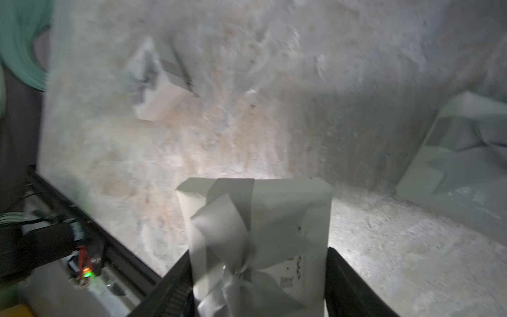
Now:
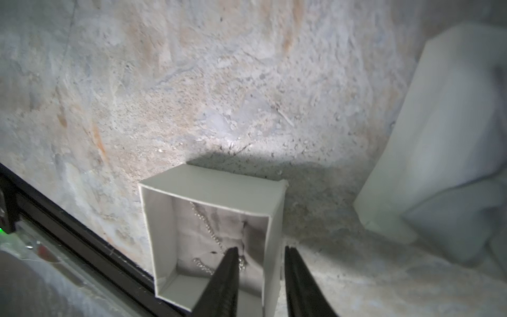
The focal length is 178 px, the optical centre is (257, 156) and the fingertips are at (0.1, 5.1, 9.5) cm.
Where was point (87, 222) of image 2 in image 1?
[149, 262]
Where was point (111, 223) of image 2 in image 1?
[164, 260]
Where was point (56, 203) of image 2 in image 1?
[131, 251]
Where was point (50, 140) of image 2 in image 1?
[137, 212]
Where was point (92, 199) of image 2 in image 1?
[155, 245]
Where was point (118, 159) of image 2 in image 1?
[173, 220]
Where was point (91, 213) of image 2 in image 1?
[153, 255]
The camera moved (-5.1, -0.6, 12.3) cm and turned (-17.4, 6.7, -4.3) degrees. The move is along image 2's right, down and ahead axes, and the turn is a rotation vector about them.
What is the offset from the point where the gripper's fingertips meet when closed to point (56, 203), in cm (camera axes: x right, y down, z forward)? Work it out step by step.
Same point in image 1: (131, 251)
Lens distortion: small
With the camera's turn undone = (131, 251) rotated by (17.4, -6.7, 4.3) degrees = (107, 185)
Parallax in x = 107 − 56 = 51 px
Pixels from centre = 107 − 257 = -150 px
Depth = (focal length × move right − pixels from centre × move ahead) ÷ parallax = (178 × (-5.1) − (-150) × 12.3) ÷ 51 = (-907.8 − (-1845)) ÷ 51 = 937.2 ÷ 51 = 18.4 cm
Right of the camera ≈ -20.9 cm
Down from the camera ≈ 4.4 cm
Offset = (right, down, depth) − fingertips = (-20.9, 4.4, 18.4) − (0.1, 5.1, 9.5) = (-21.0, -0.7, 8.9) cm
Is that point where the fingertips would close? no
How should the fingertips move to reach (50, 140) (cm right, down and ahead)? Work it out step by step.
Same point in image 1: (137, 212)
Lens distortion: small
With the camera's turn undone = (137, 212) rotated by (17.4, -6.7, 4.3) degrees = (108, 148)
Parallax in x = 108 − 50 = 58 px
Pixels from centre = 108 − 257 = -149 px
Depth = (focal length × move right − pixels from centre × move ahead) ÷ parallax = (178 × (-5.1) − (-149) × 12.3) ÷ 58 = (-907.8 − (-1832.7)) ÷ 58 = 924.9 ÷ 58 = 15.9 cm
Right of the camera ≈ -18.6 cm
Down from the camera ≈ -1.3 cm
Offset = (right, down, depth) − fingertips = (-18.6, -1.3, 15.9) − (0.1, 5.1, 9.5) = (-18.7, -6.4, 6.4) cm
Is that point where the fingertips would close? no
